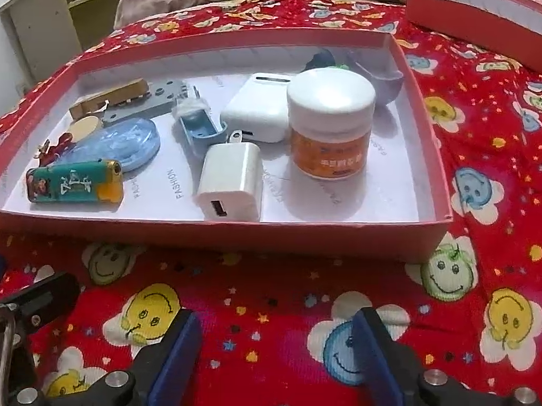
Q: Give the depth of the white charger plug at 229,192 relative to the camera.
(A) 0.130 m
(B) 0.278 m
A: A
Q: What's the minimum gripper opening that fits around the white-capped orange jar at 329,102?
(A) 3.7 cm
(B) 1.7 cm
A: A
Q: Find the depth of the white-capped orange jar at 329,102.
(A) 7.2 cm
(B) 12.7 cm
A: B
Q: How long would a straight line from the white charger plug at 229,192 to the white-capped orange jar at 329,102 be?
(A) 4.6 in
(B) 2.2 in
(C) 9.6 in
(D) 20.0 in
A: B
